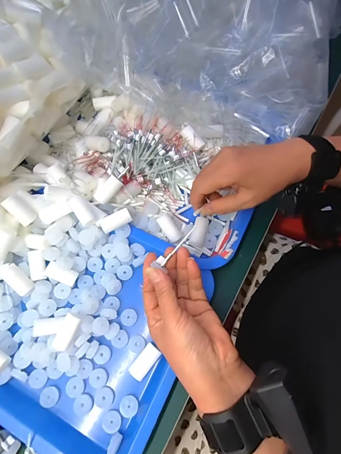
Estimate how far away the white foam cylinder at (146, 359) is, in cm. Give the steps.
Endpoints: (156, 347), (132, 377)
True size: about 4.7 cm
Size in pixels = sqrt((156 - 132)^2 + (377 - 347)^2) = 38 px
Focal length: about 260 px
Distance from the camera = focal length * true size / size in pixels = 260 * 4.7 / 38 = 32.2 cm
